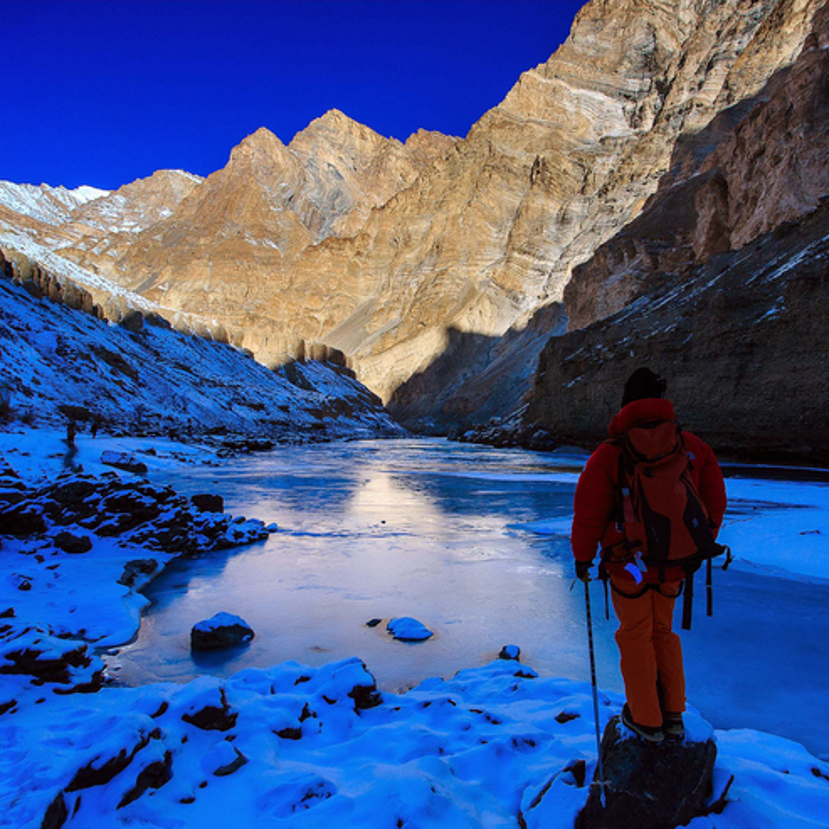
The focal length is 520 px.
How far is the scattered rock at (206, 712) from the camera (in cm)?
318.8
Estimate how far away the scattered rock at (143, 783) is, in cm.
262.7
